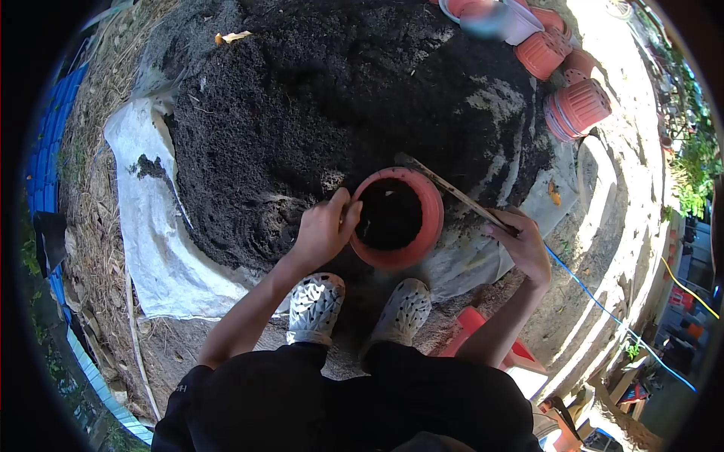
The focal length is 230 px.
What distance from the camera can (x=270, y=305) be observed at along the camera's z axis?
1.061 ft

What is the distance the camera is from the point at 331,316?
0.485 m

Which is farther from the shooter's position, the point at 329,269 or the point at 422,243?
the point at 329,269

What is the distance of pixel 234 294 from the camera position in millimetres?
490

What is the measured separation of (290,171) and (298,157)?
32 mm

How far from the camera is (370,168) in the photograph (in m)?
0.446

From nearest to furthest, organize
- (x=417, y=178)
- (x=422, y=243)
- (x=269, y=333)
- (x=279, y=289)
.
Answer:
1. (x=279, y=289)
2. (x=417, y=178)
3. (x=422, y=243)
4. (x=269, y=333)

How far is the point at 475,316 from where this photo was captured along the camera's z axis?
57.2cm

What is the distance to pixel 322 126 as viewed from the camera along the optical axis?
14.39 inches

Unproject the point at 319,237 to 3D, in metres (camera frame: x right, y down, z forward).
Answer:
(-0.079, 0.009, 0.328)

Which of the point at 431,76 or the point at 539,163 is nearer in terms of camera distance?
the point at 431,76

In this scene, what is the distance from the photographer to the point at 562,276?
638 mm

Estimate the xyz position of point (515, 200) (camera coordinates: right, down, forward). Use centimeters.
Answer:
(40.4, -9.0, 57.5)

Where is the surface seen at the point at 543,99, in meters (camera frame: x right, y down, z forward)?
(0.543, -0.429, 0.507)

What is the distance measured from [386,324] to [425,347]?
0.198m

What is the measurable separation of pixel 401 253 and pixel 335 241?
154 millimetres

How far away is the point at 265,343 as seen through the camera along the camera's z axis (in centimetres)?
53.7

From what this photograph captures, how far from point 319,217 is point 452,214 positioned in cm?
35.5

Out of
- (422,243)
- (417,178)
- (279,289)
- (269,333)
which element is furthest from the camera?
(269,333)

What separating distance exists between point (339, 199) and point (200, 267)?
1.419 feet

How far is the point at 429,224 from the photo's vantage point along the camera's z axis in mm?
433

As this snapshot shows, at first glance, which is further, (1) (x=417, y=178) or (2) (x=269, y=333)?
(2) (x=269, y=333)

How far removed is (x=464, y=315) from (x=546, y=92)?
2.467 feet
